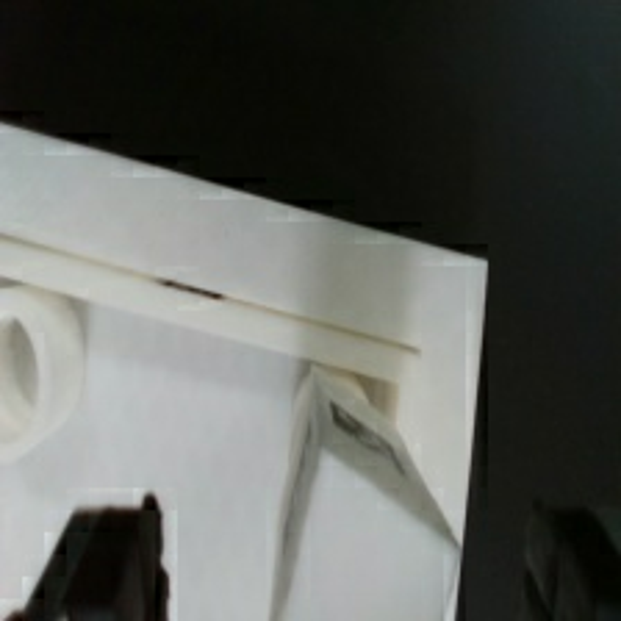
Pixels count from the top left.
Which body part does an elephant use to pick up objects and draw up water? An elephant uses its trunk to pick up objects and draw up water.
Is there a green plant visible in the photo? No, there is no plant.
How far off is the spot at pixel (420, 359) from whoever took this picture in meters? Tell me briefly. Approximately 0.154 m.
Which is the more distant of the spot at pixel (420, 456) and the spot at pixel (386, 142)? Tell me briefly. I think the spot at pixel (386, 142).
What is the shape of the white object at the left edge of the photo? It is shaped like a ring with a hole through its centre.
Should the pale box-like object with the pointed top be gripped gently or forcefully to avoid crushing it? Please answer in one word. Gently
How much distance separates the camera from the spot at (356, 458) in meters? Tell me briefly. The camera is 0.097 m from the spot at (356, 458).
